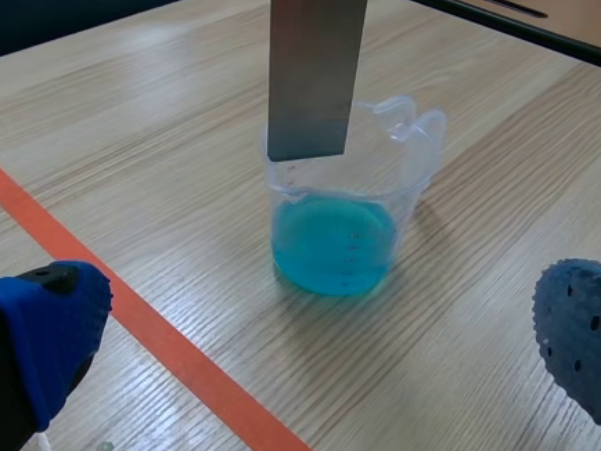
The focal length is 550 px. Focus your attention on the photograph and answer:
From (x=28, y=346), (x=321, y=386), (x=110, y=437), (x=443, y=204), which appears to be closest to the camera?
(x=28, y=346)

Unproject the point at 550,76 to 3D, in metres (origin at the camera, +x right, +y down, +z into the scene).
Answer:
(0.249, -0.148, 0.560)

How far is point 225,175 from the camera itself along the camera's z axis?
1.340 ft

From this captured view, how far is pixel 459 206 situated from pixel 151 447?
264 millimetres

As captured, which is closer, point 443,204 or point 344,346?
point 344,346

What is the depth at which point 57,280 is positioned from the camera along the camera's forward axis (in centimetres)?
9.1

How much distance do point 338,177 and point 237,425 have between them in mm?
169

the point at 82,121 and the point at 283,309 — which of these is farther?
the point at 82,121

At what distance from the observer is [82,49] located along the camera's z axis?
544mm

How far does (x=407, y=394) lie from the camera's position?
27.9 cm

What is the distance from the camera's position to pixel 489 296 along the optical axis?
13.14 inches

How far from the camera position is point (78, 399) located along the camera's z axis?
0.867ft

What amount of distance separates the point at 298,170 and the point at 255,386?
0.138 metres

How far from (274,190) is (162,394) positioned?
12.0 cm

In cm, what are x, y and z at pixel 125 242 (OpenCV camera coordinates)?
(-11.4, 1.1, 34.9)

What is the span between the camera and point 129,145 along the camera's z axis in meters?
0.428

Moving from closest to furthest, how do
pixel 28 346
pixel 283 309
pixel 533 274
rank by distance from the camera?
pixel 28 346 < pixel 283 309 < pixel 533 274

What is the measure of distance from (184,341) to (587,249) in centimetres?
27.2

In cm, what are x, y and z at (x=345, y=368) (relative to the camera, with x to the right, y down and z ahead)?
(2.4, 7.7, 28.9)

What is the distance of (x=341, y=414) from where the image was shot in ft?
0.880

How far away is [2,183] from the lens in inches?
15.16

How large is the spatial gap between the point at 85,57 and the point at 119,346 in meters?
0.352

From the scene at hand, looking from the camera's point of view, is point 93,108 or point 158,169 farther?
point 93,108
